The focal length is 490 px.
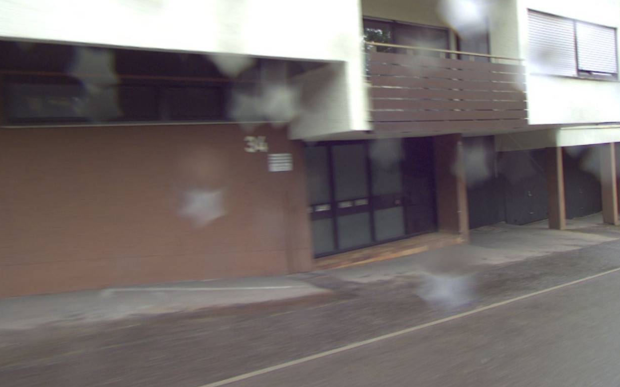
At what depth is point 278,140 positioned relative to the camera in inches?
330

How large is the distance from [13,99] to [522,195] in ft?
46.8

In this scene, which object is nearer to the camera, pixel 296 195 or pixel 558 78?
pixel 296 195

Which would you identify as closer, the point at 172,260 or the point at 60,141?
the point at 60,141

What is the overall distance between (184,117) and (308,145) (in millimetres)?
2755

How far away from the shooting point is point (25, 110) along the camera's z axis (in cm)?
658

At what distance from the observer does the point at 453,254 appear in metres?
9.77

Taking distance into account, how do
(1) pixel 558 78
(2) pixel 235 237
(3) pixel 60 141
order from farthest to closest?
(1) pixel 558 78 → (2) pixel 235 237 → (3) pixel 60 141

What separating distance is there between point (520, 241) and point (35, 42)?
10.4 meters

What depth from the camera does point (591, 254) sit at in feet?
31.5

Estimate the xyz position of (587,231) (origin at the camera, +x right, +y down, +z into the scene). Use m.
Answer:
(7.44, 0.98, 12.93)

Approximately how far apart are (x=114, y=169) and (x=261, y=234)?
248 centimetres

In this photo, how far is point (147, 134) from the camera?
721 cm

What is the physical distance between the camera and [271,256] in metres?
8.32

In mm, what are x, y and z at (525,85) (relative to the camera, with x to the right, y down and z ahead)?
(4139, -1986, 9235)

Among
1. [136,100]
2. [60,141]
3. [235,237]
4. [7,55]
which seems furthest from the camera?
[235,237]

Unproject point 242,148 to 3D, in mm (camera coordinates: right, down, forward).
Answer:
(-1083, -698, 8036)

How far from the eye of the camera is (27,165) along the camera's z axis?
6.39m

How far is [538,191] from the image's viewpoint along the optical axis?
1639cm

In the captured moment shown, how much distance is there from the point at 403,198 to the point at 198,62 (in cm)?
574

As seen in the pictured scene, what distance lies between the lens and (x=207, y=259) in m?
7.70

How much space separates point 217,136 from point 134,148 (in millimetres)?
1264

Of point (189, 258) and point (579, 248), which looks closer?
point (189, 258)
